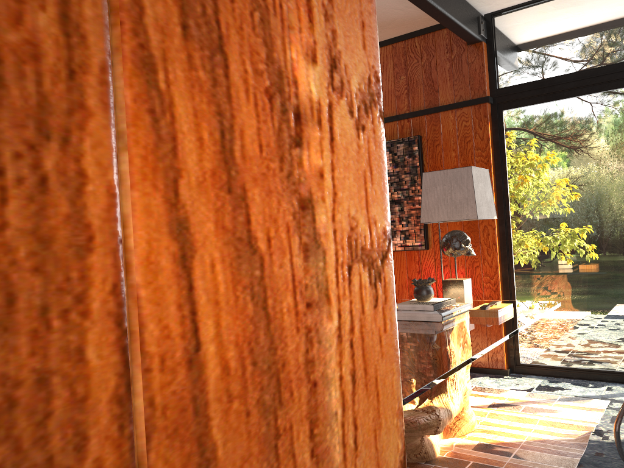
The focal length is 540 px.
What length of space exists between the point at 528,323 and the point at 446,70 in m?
2.34

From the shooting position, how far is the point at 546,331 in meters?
3.71

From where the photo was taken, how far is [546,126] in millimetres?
3676

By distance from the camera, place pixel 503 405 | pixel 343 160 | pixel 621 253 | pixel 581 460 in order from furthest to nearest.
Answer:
pixel 621 253
pixel 503 405
pixel 581 460
pixel 343 160

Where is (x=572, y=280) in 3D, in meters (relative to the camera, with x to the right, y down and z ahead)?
(1.74, 0.31, 3.61)

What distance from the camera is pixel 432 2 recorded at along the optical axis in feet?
10.3

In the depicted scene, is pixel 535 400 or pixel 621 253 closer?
pixel 535 400

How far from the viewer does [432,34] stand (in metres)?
4.05

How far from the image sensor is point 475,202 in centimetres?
275

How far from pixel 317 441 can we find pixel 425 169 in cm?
404

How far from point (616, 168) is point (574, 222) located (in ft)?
1.38

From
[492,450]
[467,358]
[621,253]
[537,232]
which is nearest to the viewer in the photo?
[467,358]

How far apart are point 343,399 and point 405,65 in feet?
14.0

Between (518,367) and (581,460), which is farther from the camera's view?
(518,367)

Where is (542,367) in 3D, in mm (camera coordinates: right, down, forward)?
(1591, 921, 3737)

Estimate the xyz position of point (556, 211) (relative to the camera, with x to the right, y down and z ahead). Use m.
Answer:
(1.65, -0.15, 3.66)

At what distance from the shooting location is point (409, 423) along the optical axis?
2224 millimetres

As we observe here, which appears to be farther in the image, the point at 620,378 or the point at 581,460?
the point at 620,378

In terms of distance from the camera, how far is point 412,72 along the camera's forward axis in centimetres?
416

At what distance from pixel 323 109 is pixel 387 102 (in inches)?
167

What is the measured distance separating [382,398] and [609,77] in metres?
3.84

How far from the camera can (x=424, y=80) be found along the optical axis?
13.5 ft

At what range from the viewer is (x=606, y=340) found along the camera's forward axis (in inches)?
138
